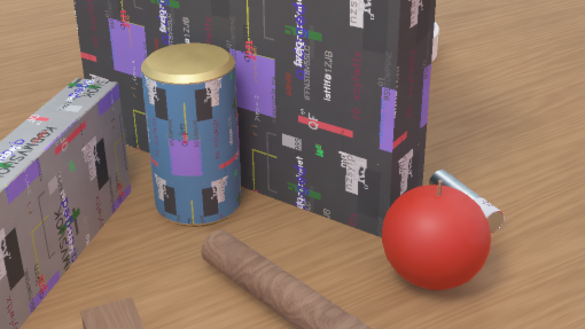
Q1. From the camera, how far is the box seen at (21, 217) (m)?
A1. 0.494 m

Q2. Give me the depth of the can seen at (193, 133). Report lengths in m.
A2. 0.562 m

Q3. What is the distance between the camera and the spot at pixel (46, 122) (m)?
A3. 0.543 m

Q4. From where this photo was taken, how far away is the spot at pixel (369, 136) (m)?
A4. 0.558 m

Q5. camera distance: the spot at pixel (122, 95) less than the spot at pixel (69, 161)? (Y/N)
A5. N

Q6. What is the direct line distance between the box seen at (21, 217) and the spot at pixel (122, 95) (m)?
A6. 0.216 m

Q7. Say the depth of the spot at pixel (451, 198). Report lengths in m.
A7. 0.520 m

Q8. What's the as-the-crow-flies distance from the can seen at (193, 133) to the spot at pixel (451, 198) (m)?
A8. 0.177 m

